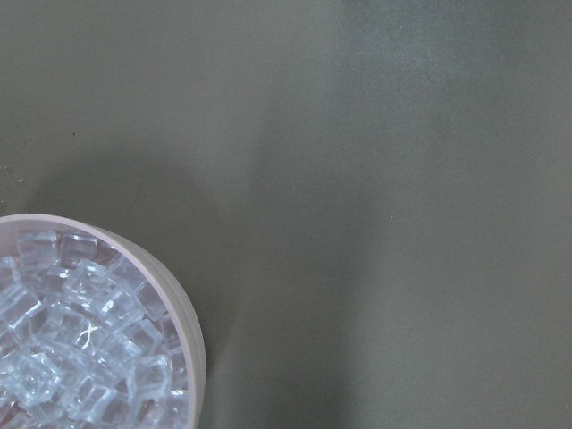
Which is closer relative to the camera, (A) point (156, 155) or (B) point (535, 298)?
(B) point (535, 298)

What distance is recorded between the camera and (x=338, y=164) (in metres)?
0.307

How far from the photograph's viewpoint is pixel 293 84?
1.029 ft

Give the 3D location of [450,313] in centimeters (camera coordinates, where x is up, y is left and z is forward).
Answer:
(-7.1, -11.6, 29.4)

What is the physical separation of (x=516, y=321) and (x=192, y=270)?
9.38 inches

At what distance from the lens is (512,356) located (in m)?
0.287

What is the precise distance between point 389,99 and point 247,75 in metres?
0.109

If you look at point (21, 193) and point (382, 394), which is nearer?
point (382, 394)

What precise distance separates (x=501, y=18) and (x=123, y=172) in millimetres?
306

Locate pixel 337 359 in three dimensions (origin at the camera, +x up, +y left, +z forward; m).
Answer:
(-0.108, -0.037, 0.305)

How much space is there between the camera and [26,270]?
0.279 meters

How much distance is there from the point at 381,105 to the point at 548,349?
8.15 inches

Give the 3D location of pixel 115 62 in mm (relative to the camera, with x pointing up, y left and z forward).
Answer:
(123, 140, 336)

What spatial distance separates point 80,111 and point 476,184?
0.314m

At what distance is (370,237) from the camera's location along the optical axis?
0.994 feet

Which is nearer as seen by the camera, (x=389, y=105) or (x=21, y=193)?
(x=389, y=105)

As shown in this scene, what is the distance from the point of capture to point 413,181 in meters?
0.299

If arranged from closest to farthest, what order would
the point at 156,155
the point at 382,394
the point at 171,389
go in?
the point at 171,389 → the point at 382,394 → the point at 156,155

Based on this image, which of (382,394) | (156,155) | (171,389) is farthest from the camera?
(156,155)

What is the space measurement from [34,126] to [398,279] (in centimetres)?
32.0

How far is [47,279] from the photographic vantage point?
0.907 feet

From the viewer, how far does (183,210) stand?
12.80 inches

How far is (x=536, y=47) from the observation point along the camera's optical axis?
288 mm
